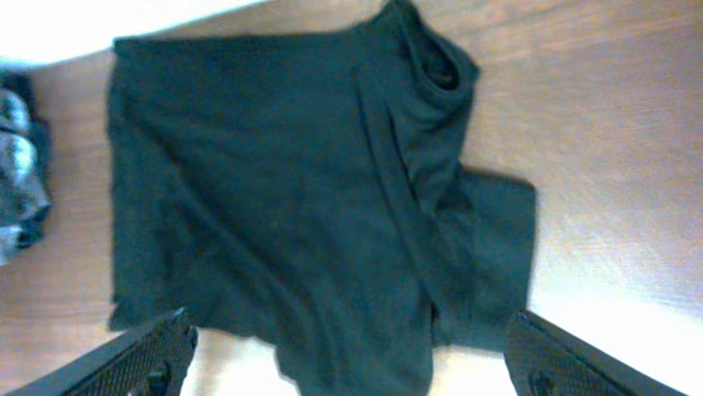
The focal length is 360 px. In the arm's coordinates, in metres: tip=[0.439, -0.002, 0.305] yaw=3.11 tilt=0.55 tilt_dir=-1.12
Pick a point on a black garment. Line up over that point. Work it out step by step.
Black garment: at (309, 223)
Spot straight below the gripper: (426, 245)
Error right in the picture ≈ -0.142 m
Error up in the picture ≈ 0.021 m
Picture right, in the arm's axes = (cos(yaw), sin(yaw)) = (cos(3.11), sin(3.11)) = (-1.000, 0.032)
Picture up, in the arm's axes = (-sin(yaw), cos(yaw)) = (-0.032, -1.000)
Move = error right × picture right + error up × picture up = -0.142 × (-1.000, 0.032) + 0.021 × (-0.032, -1.000) = (0.141, -0.026) m
New position = tip + move = (0.439, -0.002) + (0.141, -0.026) = (0.580, -0.028) m
Distance to move = √(0.141² + (-0.026)²) = 0.143 m
Already lined up (within 0.02 m)? 0.143 ≥ 0.02, so no
